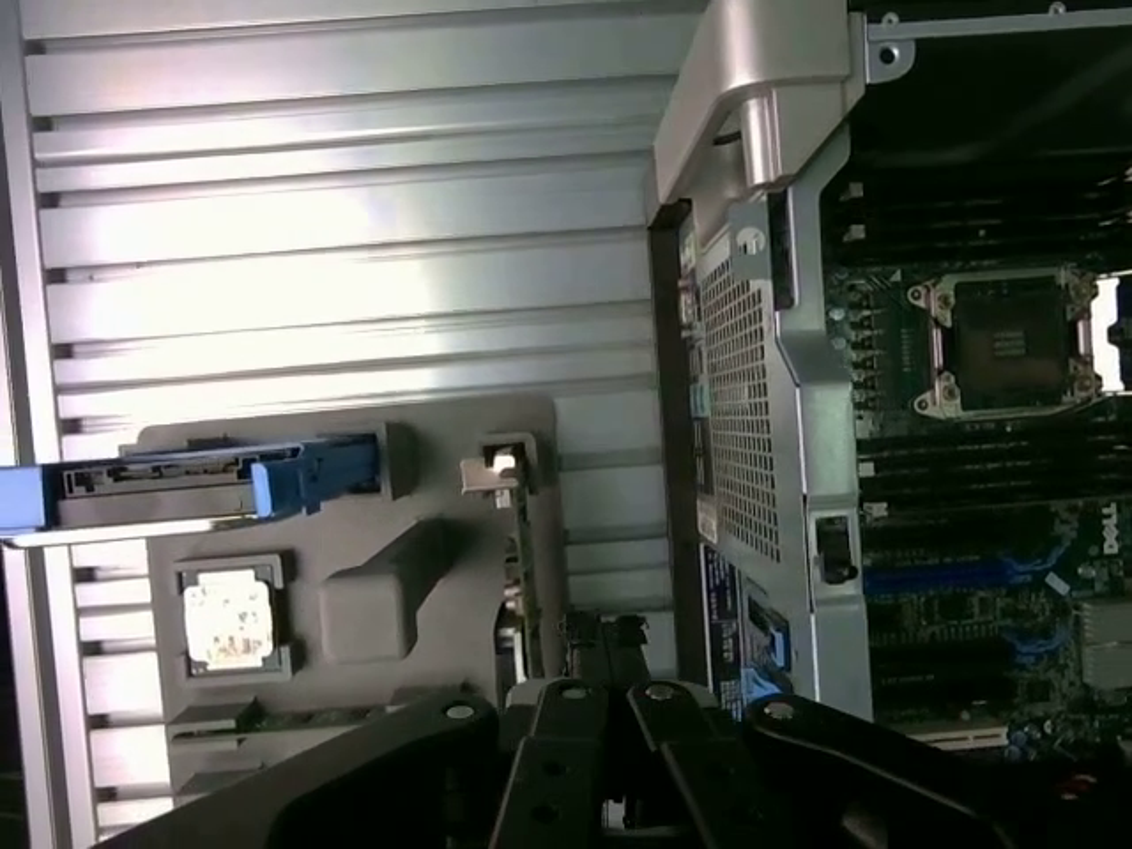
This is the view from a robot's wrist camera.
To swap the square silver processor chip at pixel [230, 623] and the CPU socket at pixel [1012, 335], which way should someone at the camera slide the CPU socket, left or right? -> Left.
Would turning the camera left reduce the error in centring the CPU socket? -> No.
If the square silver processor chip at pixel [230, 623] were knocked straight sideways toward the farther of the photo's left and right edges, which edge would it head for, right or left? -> Right.
